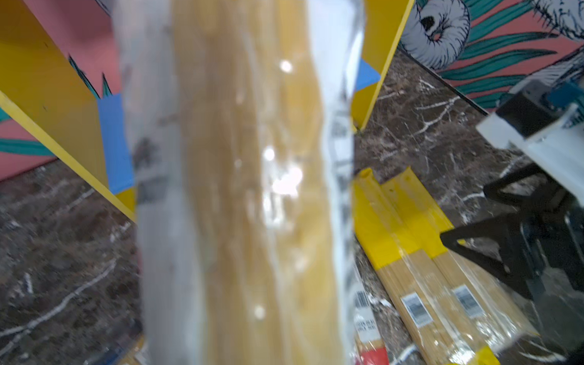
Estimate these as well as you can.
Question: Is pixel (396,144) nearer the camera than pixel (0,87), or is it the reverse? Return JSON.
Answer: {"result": "pixel (0,87)"}

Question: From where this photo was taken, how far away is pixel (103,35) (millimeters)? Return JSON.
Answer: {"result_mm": 443}

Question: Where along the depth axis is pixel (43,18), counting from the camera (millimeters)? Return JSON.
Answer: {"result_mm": 376}

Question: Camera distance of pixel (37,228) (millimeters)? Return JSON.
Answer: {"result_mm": 463}

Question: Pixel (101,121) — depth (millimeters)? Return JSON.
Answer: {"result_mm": 412}

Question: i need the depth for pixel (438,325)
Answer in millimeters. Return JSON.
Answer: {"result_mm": 406}

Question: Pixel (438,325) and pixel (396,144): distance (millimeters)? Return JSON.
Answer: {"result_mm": 327}

